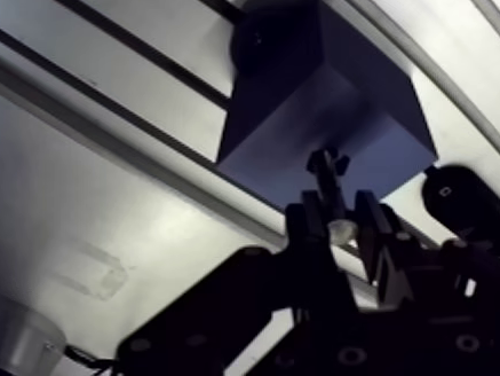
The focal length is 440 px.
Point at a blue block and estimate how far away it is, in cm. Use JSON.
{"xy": [317, 94], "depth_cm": 17.3}
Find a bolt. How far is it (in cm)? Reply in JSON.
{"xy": [328, 171], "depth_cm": 18.5}
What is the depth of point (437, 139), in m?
0.268
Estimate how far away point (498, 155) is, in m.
0.272
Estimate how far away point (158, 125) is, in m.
0.279
